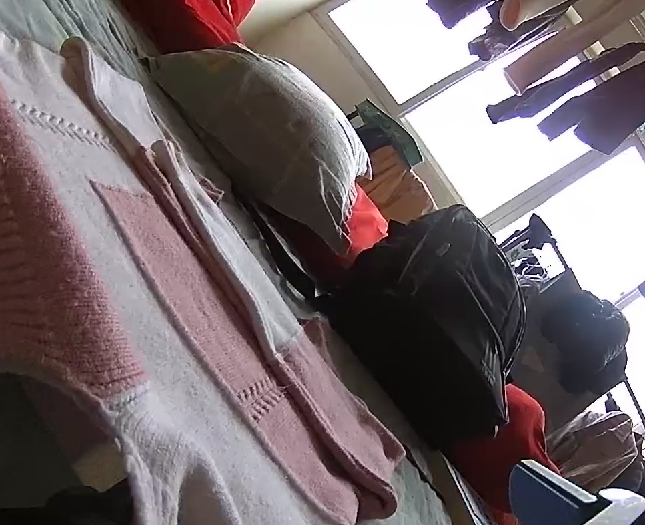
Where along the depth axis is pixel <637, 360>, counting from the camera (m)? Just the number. 2.47
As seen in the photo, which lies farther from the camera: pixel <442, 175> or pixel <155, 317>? pixel <442, 175>
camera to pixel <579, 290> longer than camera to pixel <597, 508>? Yes.
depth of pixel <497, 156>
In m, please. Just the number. 2.62
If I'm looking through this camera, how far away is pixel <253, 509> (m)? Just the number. 0.22
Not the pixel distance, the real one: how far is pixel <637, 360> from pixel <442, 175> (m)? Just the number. 1.59
